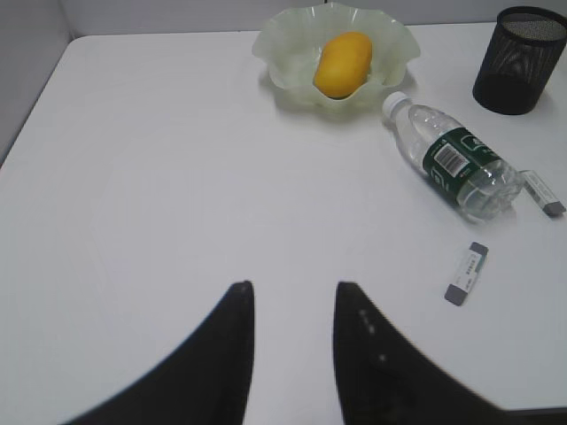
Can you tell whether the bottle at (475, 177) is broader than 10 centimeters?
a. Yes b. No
b

